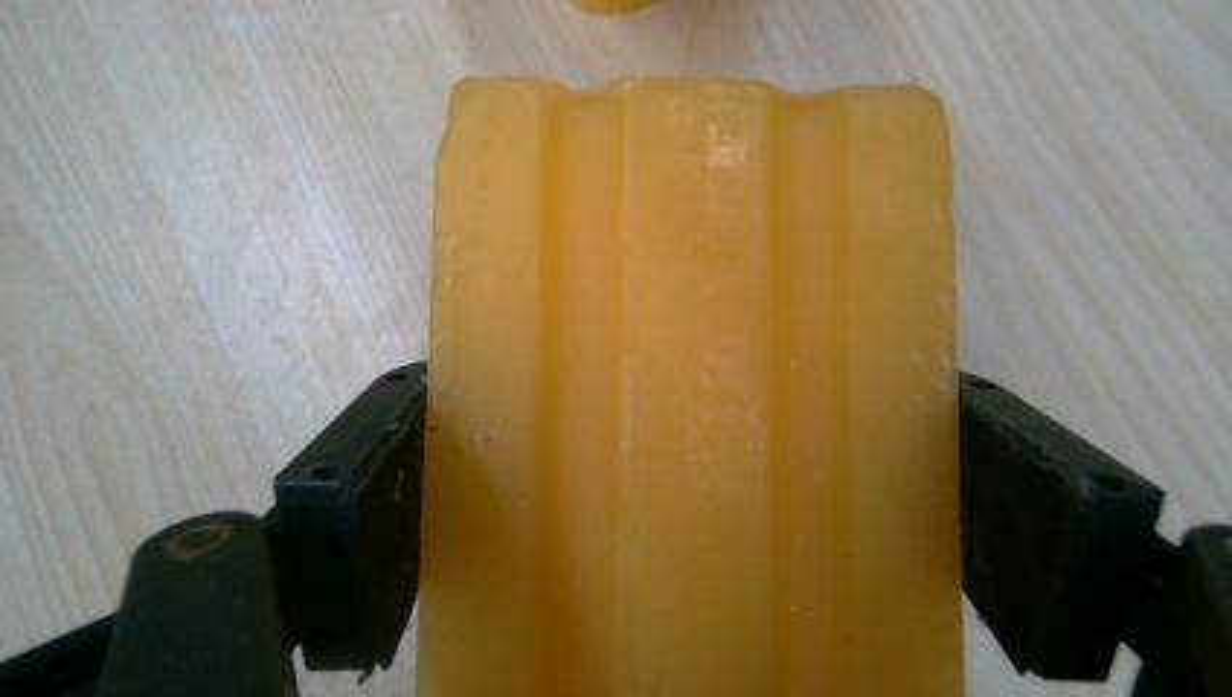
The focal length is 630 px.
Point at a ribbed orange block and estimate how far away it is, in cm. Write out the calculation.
Location: (698, 291)
Edge pixels: (431, 387), (957, 387)
Size in pixels = 957 - 431 = 526 px
Real size ≈ 6.8 cm
Depth = focal length · real size / size in pixels = 630 · 6.8 / 526 = 8.1 cm
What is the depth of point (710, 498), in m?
0.079
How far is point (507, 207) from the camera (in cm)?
8.3
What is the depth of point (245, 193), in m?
0.156
